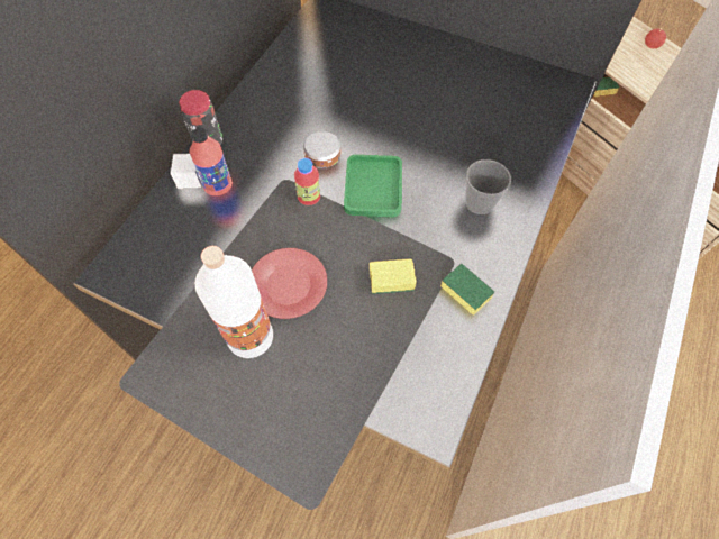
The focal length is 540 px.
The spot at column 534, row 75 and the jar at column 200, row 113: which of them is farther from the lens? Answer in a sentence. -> The spot at column 534, row 75 is further away.
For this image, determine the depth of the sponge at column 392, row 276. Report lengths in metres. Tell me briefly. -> Depth: 1.06 metres.
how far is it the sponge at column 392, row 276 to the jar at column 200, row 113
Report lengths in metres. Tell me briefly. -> Somewhere around 0.54 metres.
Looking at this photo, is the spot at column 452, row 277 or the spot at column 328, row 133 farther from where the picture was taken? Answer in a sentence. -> The more distant is the spot at column 328, row 133.
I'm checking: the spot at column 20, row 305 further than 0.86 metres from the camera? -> yes
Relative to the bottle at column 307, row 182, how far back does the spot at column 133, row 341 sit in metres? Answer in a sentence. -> It's 0.39 metres farther away.
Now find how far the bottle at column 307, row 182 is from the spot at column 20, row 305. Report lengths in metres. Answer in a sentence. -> I get 1.58 metres.
